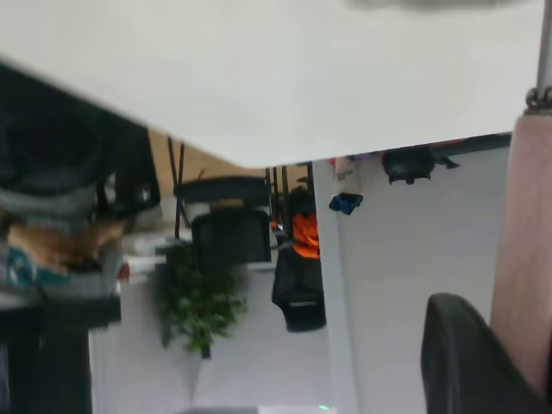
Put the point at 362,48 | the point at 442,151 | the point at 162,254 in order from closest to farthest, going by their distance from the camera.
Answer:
the point at 362,48, the point at 442,151, the point at 162,254

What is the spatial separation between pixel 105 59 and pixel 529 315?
0.327 meters

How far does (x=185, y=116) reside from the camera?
0.475 metres

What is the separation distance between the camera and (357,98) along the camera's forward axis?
0.460 metres

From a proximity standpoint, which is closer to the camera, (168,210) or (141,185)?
(141,185)

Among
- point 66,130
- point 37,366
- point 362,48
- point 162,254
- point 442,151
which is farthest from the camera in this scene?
point 162,254

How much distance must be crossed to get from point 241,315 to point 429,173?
190.8 centimetres

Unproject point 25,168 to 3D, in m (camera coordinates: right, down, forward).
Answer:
(-0.484, -0.085, 1.008)

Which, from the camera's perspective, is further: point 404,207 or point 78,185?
point 404,207

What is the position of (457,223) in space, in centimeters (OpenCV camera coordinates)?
(48.1, 2.9, 145.5)

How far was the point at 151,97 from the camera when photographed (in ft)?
1.395

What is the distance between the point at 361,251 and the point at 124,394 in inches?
71.53

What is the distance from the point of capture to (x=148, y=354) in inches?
116.52

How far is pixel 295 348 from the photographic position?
2.940 m

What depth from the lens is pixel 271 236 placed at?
8.701ft

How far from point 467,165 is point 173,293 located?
6.920 feet

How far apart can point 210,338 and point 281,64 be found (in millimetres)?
2892

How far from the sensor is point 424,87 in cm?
44.7

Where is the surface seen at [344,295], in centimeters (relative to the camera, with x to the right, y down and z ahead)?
(18.4, 24.2, 155.0)

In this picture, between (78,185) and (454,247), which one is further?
(454,247)

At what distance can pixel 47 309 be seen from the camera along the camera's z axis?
17.83 inches

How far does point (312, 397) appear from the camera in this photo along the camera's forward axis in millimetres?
2894

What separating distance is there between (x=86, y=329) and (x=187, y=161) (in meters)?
1.846
